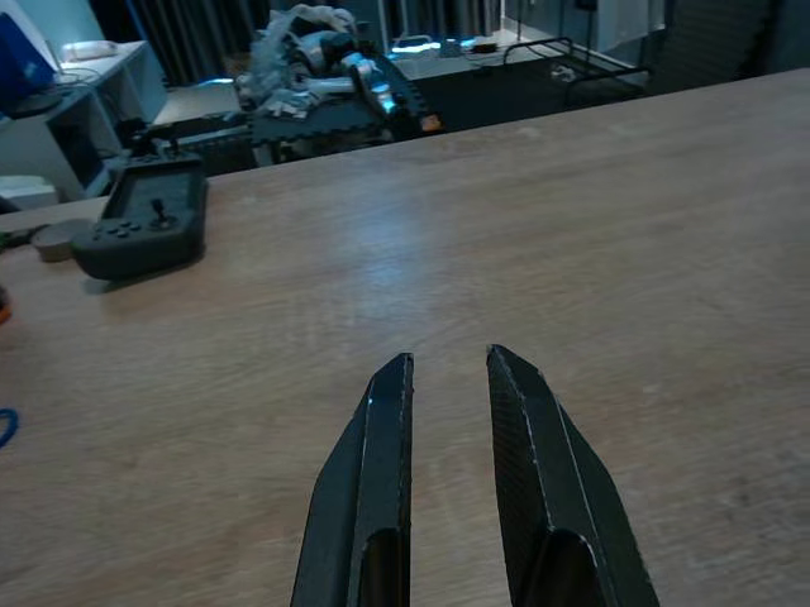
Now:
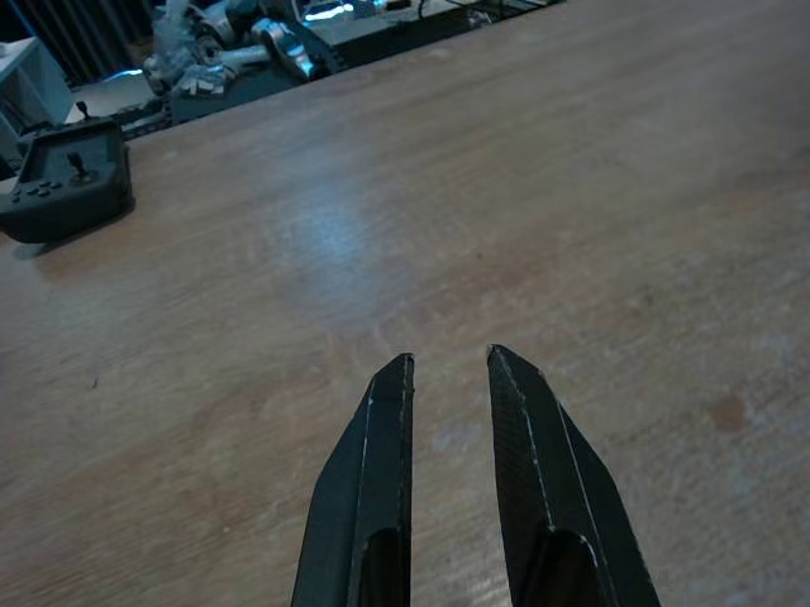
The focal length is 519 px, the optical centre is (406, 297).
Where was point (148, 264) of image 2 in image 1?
[208, 325]
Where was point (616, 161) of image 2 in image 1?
[713, 300]
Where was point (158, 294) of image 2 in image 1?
[213, 364]
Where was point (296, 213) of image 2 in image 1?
[363, 296]
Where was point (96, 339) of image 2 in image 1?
[145, 406]
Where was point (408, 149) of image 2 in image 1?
[486, 241]
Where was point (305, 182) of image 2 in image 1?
[376, 260]
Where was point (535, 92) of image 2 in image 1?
[628, 198]
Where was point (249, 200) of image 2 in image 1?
[318, 270]
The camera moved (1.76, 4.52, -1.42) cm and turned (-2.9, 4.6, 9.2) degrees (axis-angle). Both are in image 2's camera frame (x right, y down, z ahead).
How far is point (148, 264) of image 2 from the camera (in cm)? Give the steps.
Same point in image 1: (208, 325)
Lens distortion: small
With the camera's turn undone = (208, 325) rotated by (2.9, -4.6, -9.2) degrees = (165, 335)
Shift in y = 335 − 264 = 71 px
Pixels from centre = 335 − 297 = 38 px
Depth = (focal length × move down − pixels from centre × move ahead) ÷ shift = (519 × 4.52 − 38 × (-1.42)) ÷ 71 = (2345.88 − (-53.96)) ÷ 71 = 2399.84 ÷ 71 = 33.8 cm
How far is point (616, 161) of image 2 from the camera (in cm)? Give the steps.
Same point in image 1: (713, 300)
Lens distortion: small
With the camera's turn undone = (713, 300) rotated by (2.9, -4.6, -9.2) degrees = (655, 230)
Shift in y = 230 − 161 = 69 px
Pixels from centre = 230 − 297 = -67 px
Depth = (focal length × move down − pixels from centre × move ahead) ÷ shift = (519 × 4.52 − (-67) × (-1.42)) ÷ 69 = (2345.88 − 95.14) ÷ 69 = 2250.74 ÷ 69 = 32.6 cm
